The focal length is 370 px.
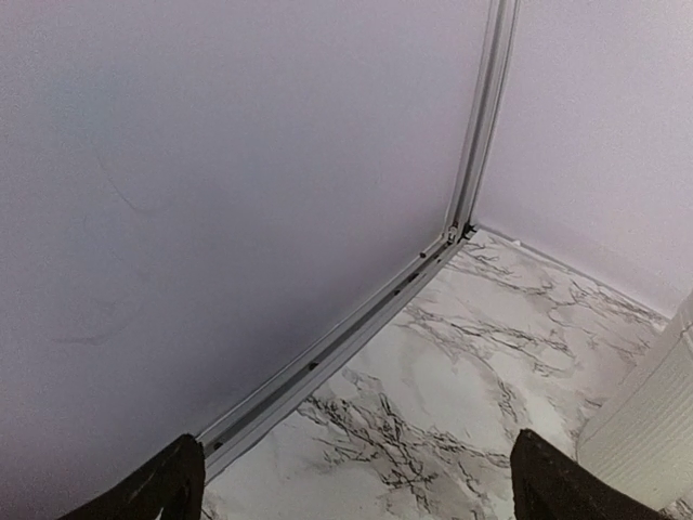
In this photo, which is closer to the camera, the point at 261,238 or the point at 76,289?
the point at 76,289

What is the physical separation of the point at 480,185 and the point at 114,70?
491 millimetres

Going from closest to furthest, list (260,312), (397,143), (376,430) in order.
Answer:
(376,430)
(260,312)
(397,143)

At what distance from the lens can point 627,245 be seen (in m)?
0.41

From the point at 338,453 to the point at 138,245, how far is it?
0.18 meters

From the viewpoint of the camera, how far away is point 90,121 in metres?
0.12

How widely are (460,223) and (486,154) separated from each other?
112 millimetres

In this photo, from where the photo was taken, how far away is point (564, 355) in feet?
1.02

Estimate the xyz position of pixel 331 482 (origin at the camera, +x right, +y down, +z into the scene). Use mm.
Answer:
(-14, 140, 209)

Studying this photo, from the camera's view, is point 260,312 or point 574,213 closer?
point 260,312

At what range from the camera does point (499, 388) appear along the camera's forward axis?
0.28m

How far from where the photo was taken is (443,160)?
43.8 cm

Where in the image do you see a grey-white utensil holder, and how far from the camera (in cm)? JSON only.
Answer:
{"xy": [650, 417], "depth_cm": 16.1}

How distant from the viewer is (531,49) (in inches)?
14.96

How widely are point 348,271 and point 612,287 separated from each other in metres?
0.38

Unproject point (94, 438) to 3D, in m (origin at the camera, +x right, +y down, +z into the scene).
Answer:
(-0.166, 0.110, 0.177)

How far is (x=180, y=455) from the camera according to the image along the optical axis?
0.08 m

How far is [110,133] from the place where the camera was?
13.0 centimetres
